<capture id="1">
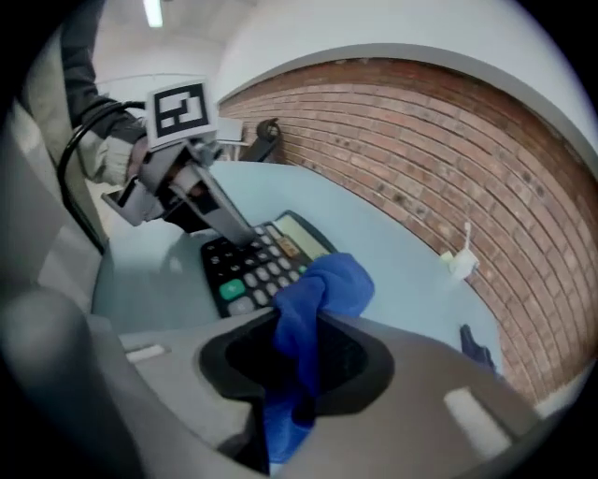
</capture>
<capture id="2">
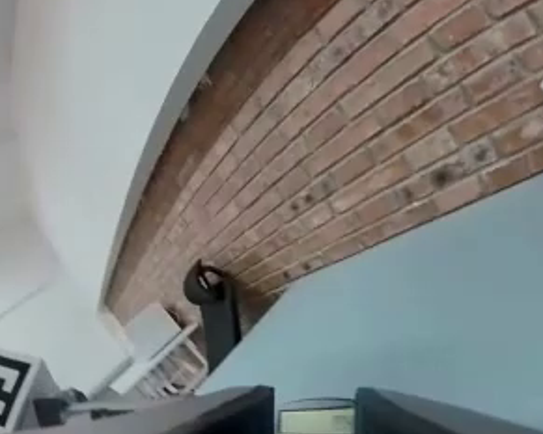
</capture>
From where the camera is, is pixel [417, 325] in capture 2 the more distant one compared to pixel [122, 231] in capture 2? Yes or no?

No.

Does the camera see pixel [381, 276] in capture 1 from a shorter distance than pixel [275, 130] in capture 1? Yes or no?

Yes.

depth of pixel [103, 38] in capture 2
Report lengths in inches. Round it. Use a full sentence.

The distance from the camera to pixel [103, 38] in capture 2 is 33 in.

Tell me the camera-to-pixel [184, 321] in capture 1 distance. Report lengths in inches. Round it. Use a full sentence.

The range from the camera to pixel [184, 321] in capture 1 is 4 in.

